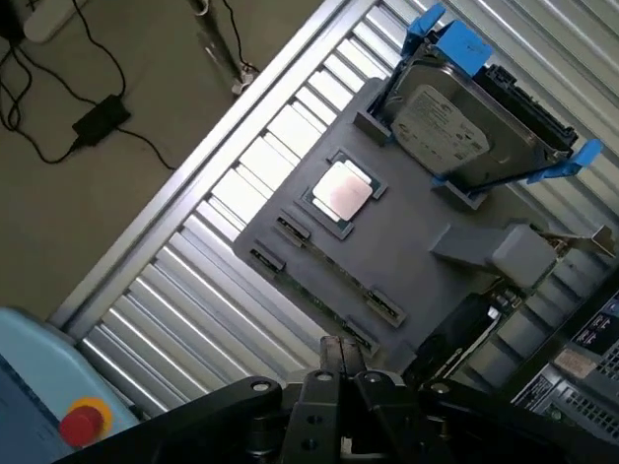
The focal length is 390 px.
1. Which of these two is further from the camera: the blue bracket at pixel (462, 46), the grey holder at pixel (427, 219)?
Between the blue bracket at pixel (462, 46) and the grey holder at pixel (427, 219), the more distant from the lens is the grey holder.
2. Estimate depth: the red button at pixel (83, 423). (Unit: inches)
The image puts the red button at pixel (83, 423) at a depth of 12.1 inches.
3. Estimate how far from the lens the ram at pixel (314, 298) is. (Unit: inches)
The depth of the ram at pixel (314, 298) is 14.0 inches.
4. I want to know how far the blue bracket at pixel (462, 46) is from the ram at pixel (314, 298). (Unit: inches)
The segment joining the blue bracket at pixel (462, 46) and the ram at pixel (314, 298) has a length of 9.2 inches.
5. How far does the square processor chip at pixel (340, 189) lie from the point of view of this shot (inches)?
The square processor chip at pixel (340, 189) appears at a camera distance of 13.4 inches.
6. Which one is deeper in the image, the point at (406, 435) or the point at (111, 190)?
Given the point at (111, 190) and the point at (406, 435), the farther one from the lens is the point at (111, 190).
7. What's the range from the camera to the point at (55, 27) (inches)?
The camera is separated from the point at (55, 27) by 47.1 inches.
